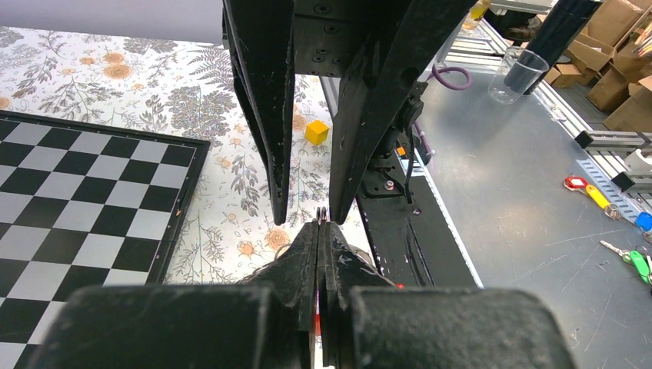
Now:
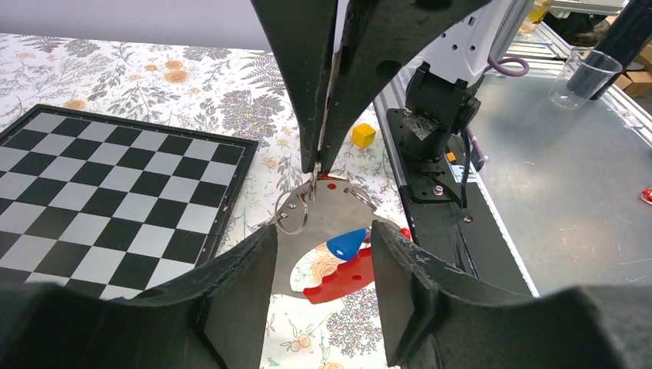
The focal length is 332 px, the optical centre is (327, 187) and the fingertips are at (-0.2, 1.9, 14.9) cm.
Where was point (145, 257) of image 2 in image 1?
[93, 268]
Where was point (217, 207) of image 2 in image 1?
[170, 212]
